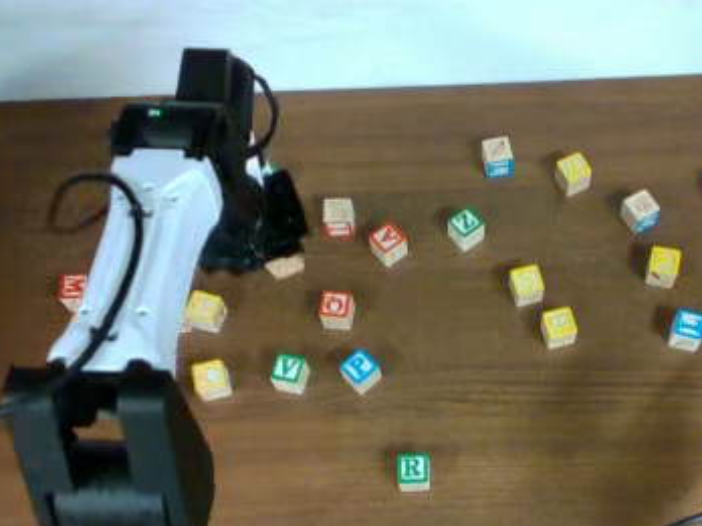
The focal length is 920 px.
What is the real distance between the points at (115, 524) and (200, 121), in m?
0.28
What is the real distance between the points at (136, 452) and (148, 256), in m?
0.12
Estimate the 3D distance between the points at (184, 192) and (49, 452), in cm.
18.8
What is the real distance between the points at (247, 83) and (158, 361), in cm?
30.8
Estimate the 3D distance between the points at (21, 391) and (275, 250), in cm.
34.2
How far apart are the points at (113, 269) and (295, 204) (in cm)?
27.2
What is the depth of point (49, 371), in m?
0.52
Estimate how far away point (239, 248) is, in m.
0.81
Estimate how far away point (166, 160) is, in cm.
61.6
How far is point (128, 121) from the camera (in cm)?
63.8
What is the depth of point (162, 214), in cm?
59.1
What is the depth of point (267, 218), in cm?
79.1
